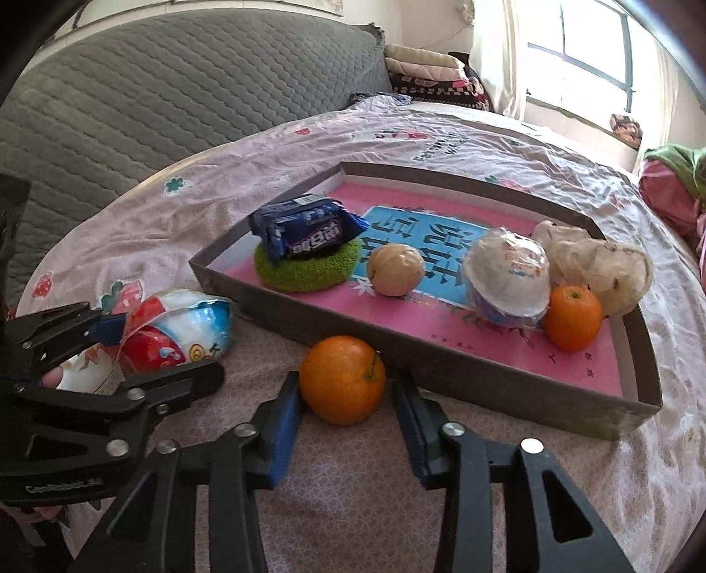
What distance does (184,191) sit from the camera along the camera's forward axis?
0.35m

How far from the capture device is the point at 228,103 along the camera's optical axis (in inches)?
23.04

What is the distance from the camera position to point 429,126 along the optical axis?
1.772 ft

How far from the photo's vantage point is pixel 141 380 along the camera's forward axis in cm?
8.2

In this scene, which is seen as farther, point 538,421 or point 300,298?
point 300,298

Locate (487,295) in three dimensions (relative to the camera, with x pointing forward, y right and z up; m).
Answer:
(0.114, 0.063, 0.006)

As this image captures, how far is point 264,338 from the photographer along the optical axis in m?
0.15

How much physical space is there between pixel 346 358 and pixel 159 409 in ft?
0.26

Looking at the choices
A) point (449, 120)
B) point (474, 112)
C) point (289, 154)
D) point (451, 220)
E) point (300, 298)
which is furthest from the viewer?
point (474, 112)

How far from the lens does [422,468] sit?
0.07 m

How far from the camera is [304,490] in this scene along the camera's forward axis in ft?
0.30

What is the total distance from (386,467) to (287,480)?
42 mm

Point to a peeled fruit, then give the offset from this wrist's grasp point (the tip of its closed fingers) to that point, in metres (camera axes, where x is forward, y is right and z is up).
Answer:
(396, 270), offset (0.016, 0.024, 0.057)

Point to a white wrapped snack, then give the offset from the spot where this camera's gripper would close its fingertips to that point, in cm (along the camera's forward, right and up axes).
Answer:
(508, 273), offset (-2.2, 7.0, 5.2)

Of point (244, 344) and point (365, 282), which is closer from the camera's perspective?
point (244, 344)

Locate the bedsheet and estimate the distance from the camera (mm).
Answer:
(133, 229), 278 mm

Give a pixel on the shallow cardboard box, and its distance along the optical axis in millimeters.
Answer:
(441,373), 109 millimeters

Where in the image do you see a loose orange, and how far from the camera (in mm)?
(342,378), 101 mm

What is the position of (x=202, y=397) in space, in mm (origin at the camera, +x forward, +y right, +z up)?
(122, -78, -47)

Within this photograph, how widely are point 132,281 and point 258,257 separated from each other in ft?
0.48

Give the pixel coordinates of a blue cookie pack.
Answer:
(305, 232)

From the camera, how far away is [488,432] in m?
0.10

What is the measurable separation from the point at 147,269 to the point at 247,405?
182 millimetres
